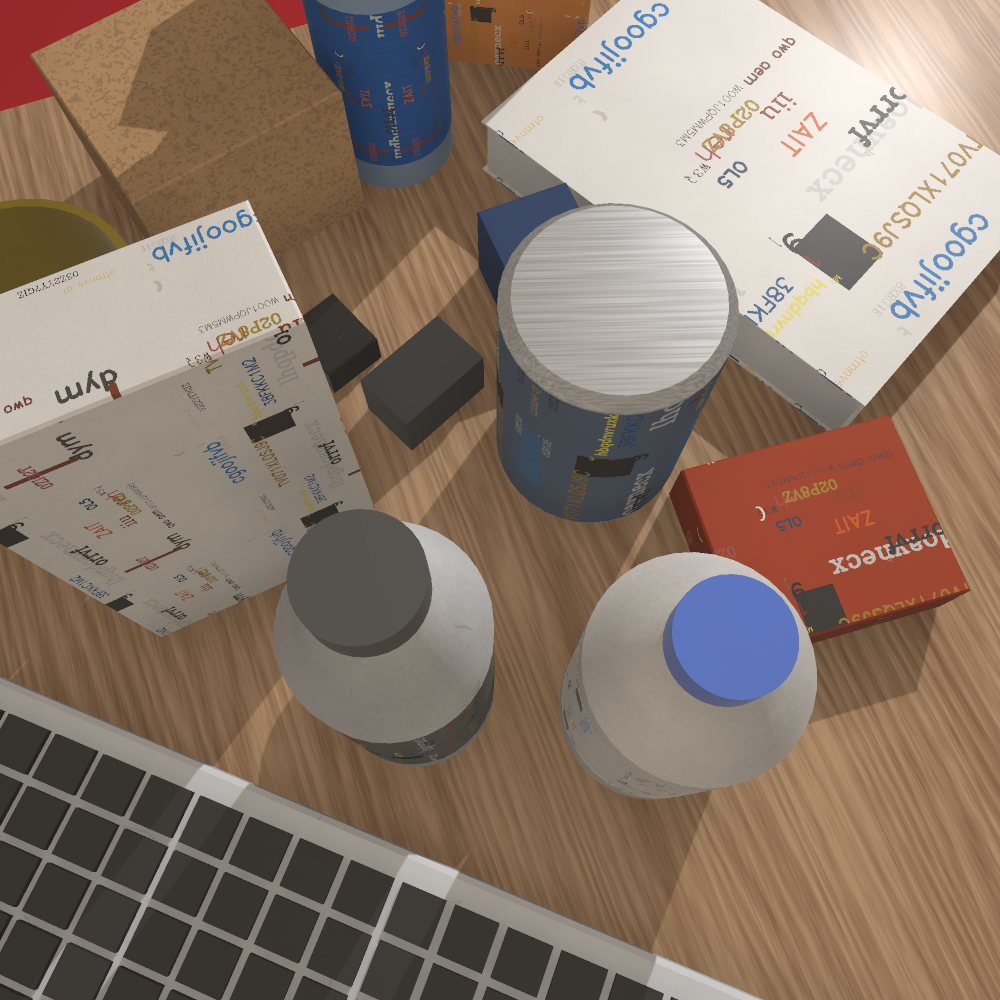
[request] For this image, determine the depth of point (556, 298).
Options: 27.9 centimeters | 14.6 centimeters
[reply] 27.9 centimeters
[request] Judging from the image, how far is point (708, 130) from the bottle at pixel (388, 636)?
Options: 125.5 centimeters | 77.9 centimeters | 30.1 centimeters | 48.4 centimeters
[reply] 30.1 centimeters
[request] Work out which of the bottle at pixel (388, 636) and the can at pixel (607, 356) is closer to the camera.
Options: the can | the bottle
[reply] the bottle
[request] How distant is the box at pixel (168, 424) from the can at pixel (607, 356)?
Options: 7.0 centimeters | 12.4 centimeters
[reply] 12.4 centimeters
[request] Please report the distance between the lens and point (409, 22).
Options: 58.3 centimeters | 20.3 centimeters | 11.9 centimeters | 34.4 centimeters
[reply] 34.4 centimeters
